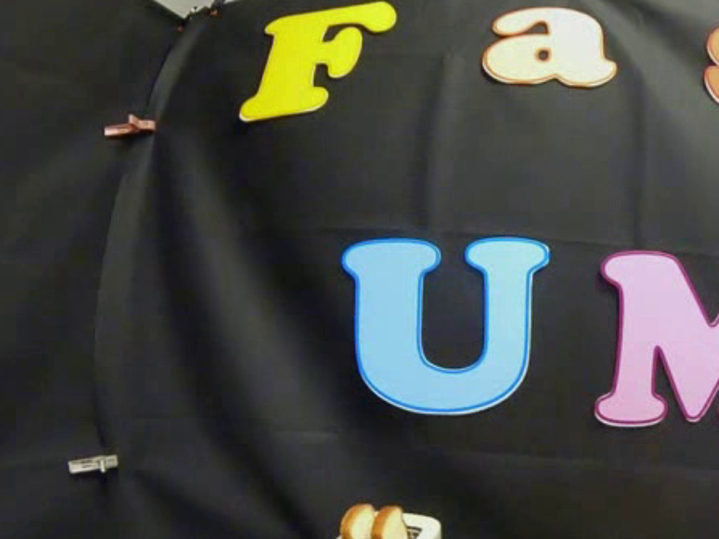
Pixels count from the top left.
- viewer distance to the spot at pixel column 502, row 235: 31.3in
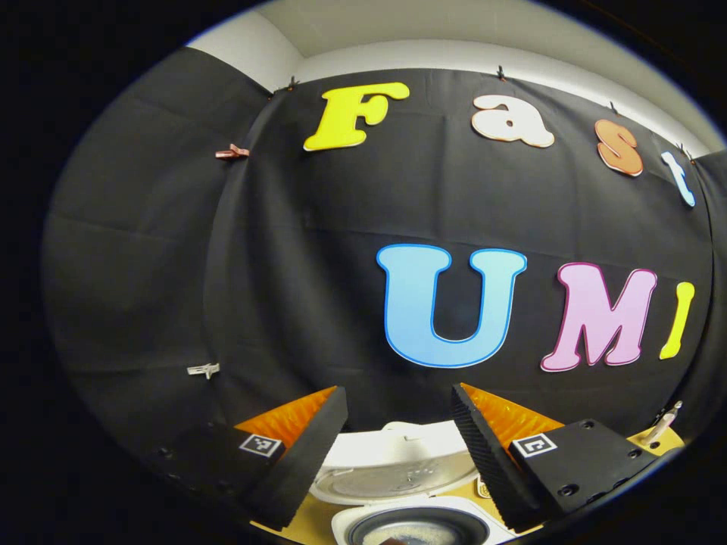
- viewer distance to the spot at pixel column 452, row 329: 18.9in
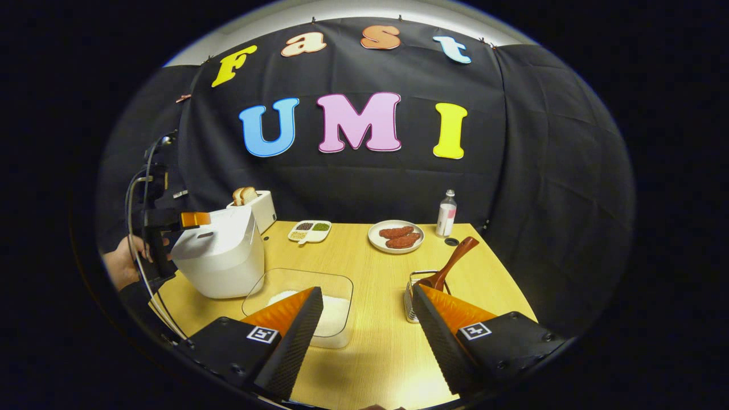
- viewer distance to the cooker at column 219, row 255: 11.0in
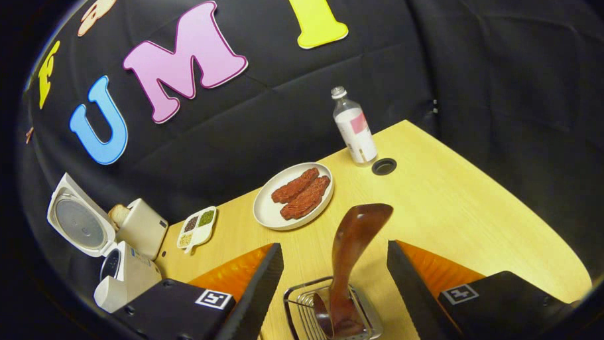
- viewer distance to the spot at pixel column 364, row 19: 18.7in
